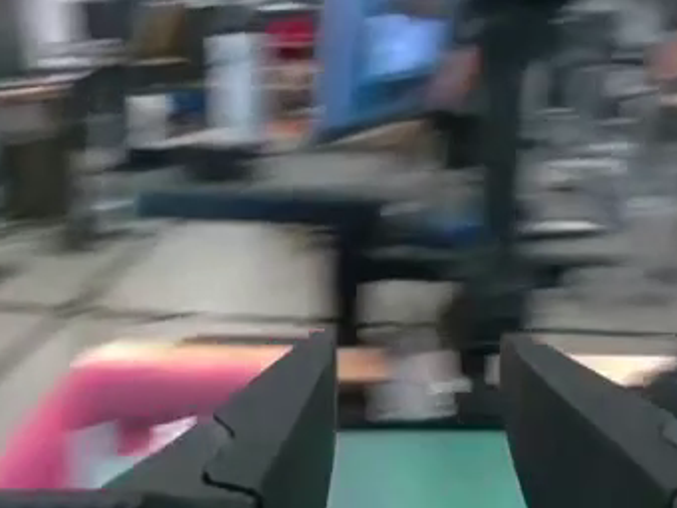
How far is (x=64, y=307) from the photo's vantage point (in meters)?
2.986

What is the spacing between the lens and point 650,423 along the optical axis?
0.071m

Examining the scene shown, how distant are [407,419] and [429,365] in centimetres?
9.3

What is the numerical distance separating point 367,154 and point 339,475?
2.400 ft

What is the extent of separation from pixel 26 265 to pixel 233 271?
108.8cm

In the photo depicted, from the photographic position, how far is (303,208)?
92.2cm

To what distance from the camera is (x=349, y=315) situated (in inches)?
38.82

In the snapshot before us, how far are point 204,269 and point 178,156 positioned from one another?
254.7cm

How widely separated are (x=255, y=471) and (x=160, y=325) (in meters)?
2.900

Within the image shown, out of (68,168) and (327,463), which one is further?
(68,168)

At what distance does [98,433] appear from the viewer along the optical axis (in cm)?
56.3

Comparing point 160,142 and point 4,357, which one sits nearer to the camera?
point 160,142

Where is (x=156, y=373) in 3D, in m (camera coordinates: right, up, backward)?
(-0.159, -0.104, -0.572)

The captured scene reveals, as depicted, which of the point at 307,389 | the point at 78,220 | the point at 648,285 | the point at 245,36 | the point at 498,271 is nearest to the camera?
the point at 307,389

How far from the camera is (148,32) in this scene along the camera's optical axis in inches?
38.12

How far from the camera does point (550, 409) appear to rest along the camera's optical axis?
0.273ft

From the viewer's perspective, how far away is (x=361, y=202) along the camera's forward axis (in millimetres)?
913

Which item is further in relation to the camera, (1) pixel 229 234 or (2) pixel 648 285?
(1) pixel 229 234

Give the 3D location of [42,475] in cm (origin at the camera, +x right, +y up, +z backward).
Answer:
(-22.3, -16.6, -49.3)

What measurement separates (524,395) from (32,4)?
473.2cm

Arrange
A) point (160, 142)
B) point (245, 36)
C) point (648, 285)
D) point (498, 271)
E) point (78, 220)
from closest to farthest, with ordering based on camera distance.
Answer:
point (498, 271) → point (160, 142) → point (245, 36) → point (648, 285) → point (78, 220)

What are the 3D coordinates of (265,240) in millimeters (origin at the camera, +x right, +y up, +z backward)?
(-445, 87, -4005)

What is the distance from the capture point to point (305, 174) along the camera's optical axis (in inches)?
39.21
